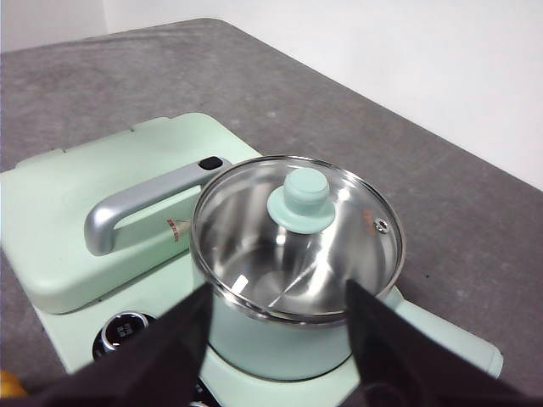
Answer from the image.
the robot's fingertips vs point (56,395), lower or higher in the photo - higher
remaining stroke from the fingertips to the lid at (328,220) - 14 centimetres
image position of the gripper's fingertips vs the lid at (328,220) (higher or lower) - lower
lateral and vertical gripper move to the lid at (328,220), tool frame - 3 centimetres right, 4 centimetres down
